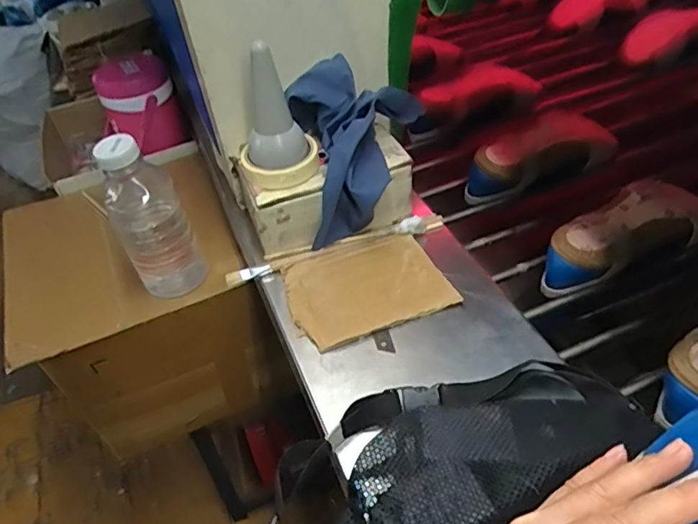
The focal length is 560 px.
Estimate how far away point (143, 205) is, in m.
0.675
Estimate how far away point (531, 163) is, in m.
0.776
